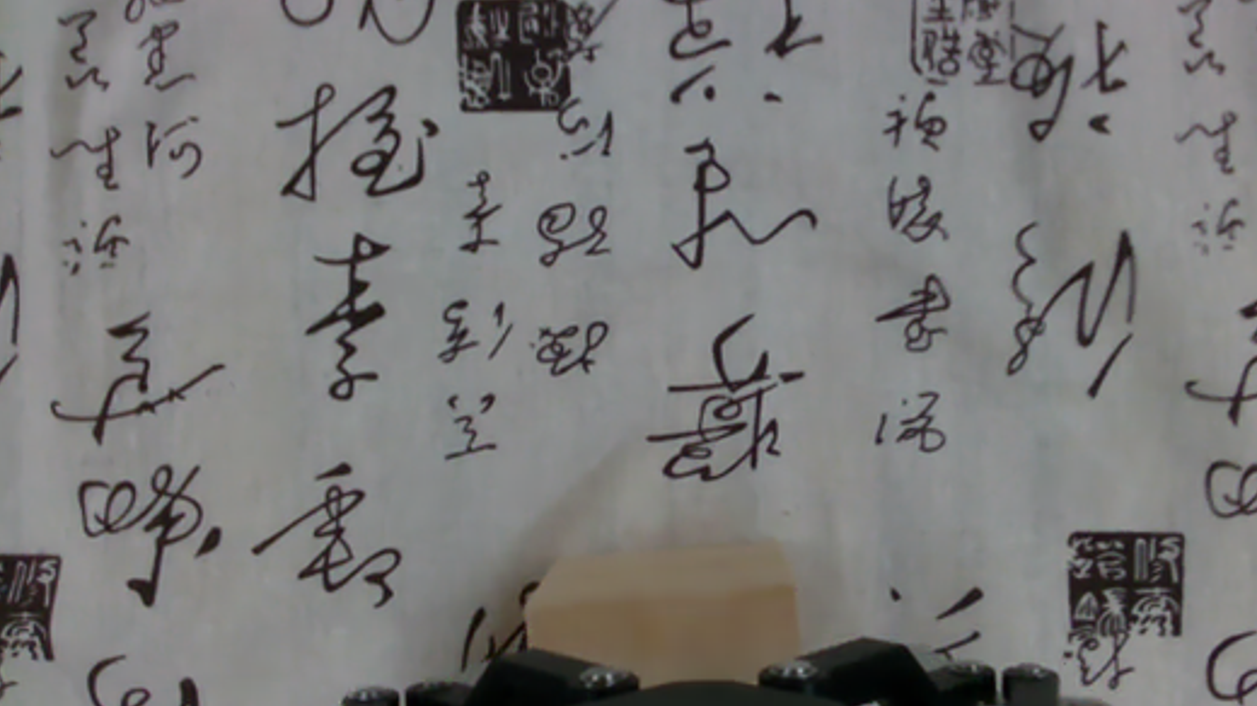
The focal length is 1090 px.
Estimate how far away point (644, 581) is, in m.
0.26
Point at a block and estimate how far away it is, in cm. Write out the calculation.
Location: (682, 615)
Opposite edges: (529, 629), (796, 610)
Size in pixels = √((796 - 529)² + (629 - 610)²) = 268 px
Physical size ≈ 5.8 cm
Depth = focal length × physical size / size in pixels = 1090 × 5.8 / 268 = 23.6 cm
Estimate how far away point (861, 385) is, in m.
0.29
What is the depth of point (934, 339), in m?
0.29
